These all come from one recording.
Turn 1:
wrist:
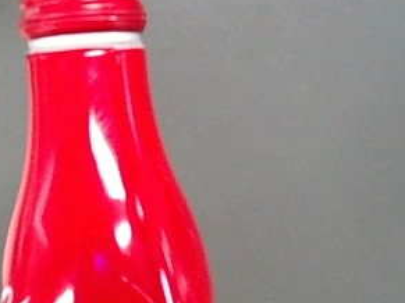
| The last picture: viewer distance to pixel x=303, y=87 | 54.8 centimetres |
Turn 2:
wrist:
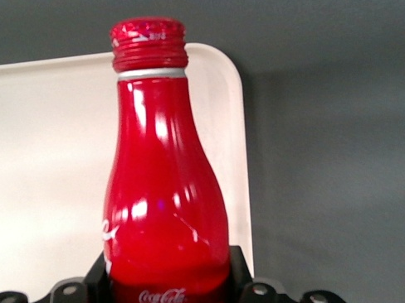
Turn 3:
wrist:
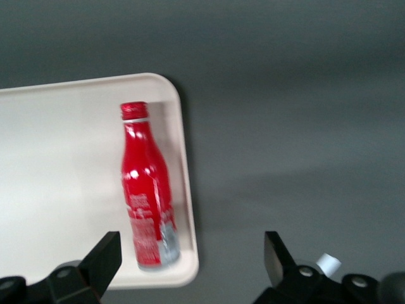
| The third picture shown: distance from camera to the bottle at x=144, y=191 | 25.8 centimetres |
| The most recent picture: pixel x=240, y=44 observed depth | 26.7 centimetres |
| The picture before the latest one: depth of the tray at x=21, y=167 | 25.5 centimetres |
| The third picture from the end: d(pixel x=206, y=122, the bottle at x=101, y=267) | 43.7 centimetres |
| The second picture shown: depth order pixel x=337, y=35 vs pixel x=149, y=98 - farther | Pixel x=337, y=35 |
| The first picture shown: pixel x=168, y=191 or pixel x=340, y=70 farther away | Pixel x=340, y=70 |
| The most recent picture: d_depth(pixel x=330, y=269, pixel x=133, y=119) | 5.3 centimetres |
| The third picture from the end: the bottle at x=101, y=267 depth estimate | 10.4 centimetres |
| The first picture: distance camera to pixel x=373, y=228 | 59.0 centimetres |
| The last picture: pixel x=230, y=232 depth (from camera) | 30.9 centimetres |
